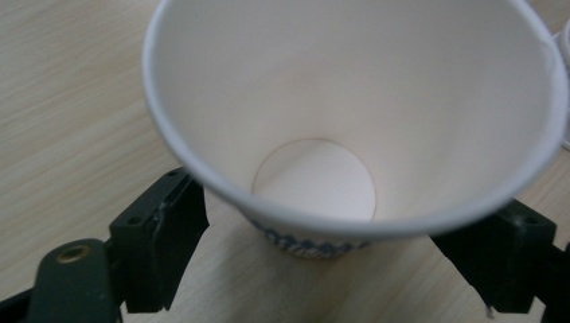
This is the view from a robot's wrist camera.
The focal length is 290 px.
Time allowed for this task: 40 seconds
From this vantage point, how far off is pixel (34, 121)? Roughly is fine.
Roughly 16 cm.
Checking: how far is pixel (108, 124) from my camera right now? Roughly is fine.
Roughly 16 cm.
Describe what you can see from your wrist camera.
A white cup with a blue pattern on its outside is between my black gripper fingers, and I'm looking down into it. It is above a light wood-grain surface. Part of another white object shows at the right edge.
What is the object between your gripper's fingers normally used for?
It is normally used for holding drinks.
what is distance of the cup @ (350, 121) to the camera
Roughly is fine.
Roughly 11 cm.
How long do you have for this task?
40 seconds
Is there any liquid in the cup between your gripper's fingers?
No, it's empty.
